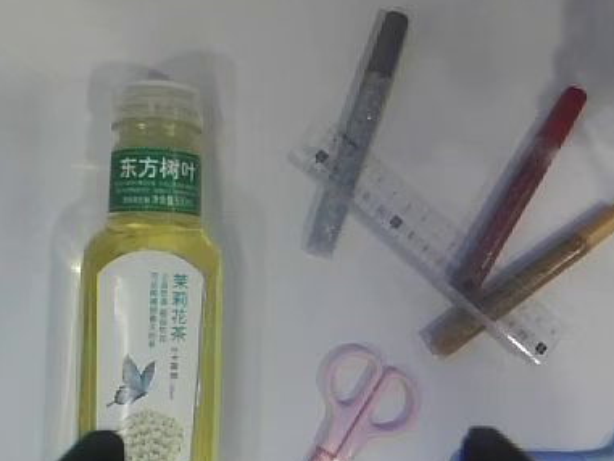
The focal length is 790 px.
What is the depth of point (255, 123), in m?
0.400
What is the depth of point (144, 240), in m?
0.332
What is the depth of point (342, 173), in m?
0.399
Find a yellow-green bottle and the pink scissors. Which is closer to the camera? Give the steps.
Yellow-green bottle: pixel (150, 273), depth ≈ 32.8 cm
Pink scissors: pixel (350, 426), depth ≈ 40.2 cm
Compare the depths: 32.8 < 40.2
Closer to the camera: yellow-green bottle
